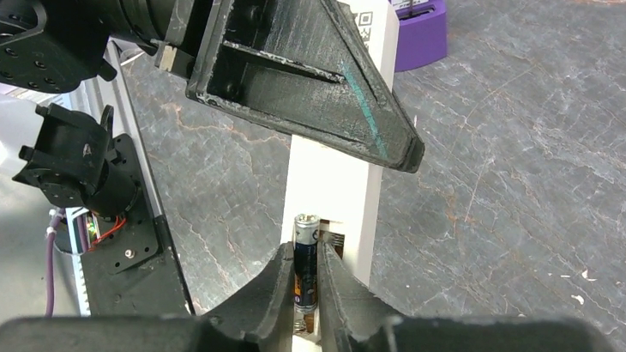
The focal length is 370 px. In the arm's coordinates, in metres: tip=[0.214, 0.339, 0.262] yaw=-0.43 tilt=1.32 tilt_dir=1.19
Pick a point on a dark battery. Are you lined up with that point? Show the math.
Dark battery: at (307, 222)
Where the gripper would land if it went straight down: (306, 249)
Error right in the picture ≈ 0.002 m
Error up in the picture ≈ 0.007 m
Picture right, in the arm's axes = (cos(yaw), sin(yaw)) = (cos(-0.43), sin(-0.43)) = (0.909, -0.417)
Picture up, in the arm's axes = (-sin(yaw), cos(yaw)) = (0.417, 0.909)
Move = error right × picture right + error up × picture up = 0.002 × (0.909, -0.417) + 0.007 × (0.417, 0.909) = (0.005, 0.006) m
New position = tip + move = (0.214, 0.339) + (0.005, 0.006) = (0.219, 0.345) m
Length of the move = √(0.005² + 0.006²) = 0.008 m
Lined up (within 0.02 m)? 0.008 < 0.02, so yes
